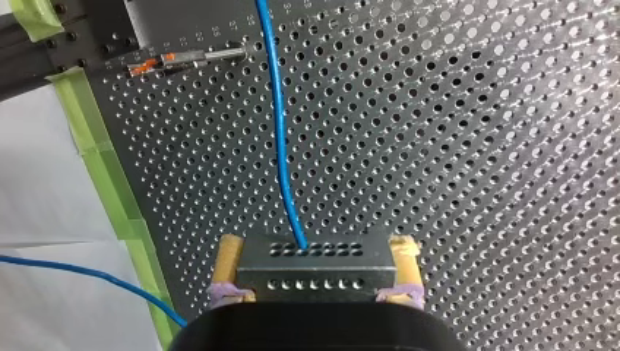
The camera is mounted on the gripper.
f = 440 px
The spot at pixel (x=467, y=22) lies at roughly 39.1 cm from the camera.
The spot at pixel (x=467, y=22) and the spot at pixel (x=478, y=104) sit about 7.4 cm from each other.
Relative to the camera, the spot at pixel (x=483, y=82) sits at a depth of 40.5 cm.
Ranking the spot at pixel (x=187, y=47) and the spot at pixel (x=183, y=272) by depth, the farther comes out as the spot at pixel (x=183, y=272).
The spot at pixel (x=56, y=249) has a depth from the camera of 62.0 cm.
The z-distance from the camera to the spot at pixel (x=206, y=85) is 47.3 cm.
